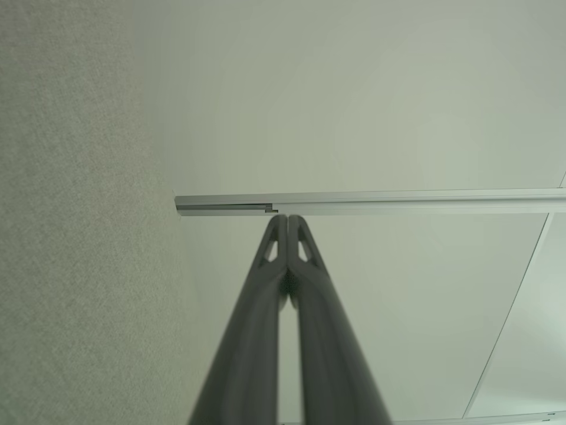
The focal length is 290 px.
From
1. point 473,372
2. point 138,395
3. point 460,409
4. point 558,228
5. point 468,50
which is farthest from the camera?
point 460,409

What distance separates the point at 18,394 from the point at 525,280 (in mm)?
1117

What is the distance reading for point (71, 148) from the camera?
21.4cm

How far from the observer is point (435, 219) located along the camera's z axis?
2.492ft

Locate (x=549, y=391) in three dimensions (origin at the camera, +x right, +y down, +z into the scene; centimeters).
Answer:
(107.6, 72.6, 109.0)

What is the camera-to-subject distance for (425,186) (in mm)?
702

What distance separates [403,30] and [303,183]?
0.38 meters

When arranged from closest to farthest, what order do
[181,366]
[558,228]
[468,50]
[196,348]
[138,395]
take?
[138,395]
[181,366]
[196,348]
[468,50]
[558,228]

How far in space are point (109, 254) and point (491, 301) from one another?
1.06 meters

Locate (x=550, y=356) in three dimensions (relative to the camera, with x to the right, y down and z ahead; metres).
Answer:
(0.979, 0.530, 0.993)

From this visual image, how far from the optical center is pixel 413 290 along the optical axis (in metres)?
0.88

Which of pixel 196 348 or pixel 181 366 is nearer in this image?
pixel 181 366

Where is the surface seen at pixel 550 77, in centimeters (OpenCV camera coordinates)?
(56.2, -28.4, 55.4)

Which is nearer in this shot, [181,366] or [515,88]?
[181,366]

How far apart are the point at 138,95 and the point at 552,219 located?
995 millimetres

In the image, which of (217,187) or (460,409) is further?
(460,409)

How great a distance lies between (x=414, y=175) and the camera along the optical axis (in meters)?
0.69

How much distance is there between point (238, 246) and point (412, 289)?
544 millimetres

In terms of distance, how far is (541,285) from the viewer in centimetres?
83.9

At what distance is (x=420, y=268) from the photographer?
2.749 feet

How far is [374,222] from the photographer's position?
775 millimetres

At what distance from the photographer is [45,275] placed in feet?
0.62

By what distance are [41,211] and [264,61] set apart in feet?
1.71
